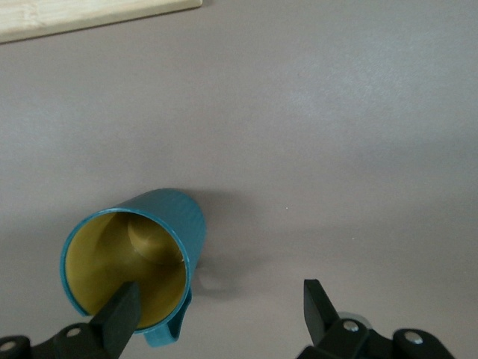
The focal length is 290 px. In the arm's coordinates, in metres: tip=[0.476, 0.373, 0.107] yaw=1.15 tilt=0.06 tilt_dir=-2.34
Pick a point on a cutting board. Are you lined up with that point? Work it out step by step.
Cutting board: at (33, 18)
Where the gripper would land: (234, 233)
Gap right in the picture ≈ -0.162 m
Gap up in the picture ≈ 0.189 m
Picture right, in the arm's axes = (cos(yaw), sin(yaw)) = (cos(1.15), sin(1.15)) = (0.408, 0.913)
Picture up, in the arm's axes = (-sin(yaw), cos(yaw)) = (-0.913, 0.408)
Move = gap right * picture right + gap up * picture up = -0.162 * (0.408, 0.913) + 0.189 * (-0.913, 0.408) = (-0.239, -0.071) m
Target = tip + move = (0.476, 0.373) + (-0.239, -0.071) = (0.237, 0.302) m
Distance to move = sqrt((-0.239)^2 + (-0.071)^2) = 0.249 m
Lined up (within 0.02 m)? 0.249 >= 0.02, so no
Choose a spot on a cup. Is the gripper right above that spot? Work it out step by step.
Cup: at (145, 239)
Where the gripper would land: (234, 233)
Gap right in the picture ≈ -0.083 m
Gap up in the picture ≈ -0.004 m
Picture right, in the arm's axes = (cos(yaw), sin(yaw)) = (cos(1.15), sin(1.15)) = (0.408, 0.913)
Picture up, in the arm's axes = (-sin(yaw), cos(yaw)) = (-0.913, 0.408)
Move = gap right * picture right + gap up * picture up = -0.083 * (0.408, 0.913) + (-0.004) * (-0.913, 0.408) = (-0.030, -0.077) m
Target = tip + move = (0.476, 0.373) + (-0.030, -0.077) = (0.446, 0.296) m
Distance to move = sqrt((-0.030)^2 + (-0.077)^2) = 0.083 m
Lined up (within 0.02 m)? 0.083 >= 0.02, so no
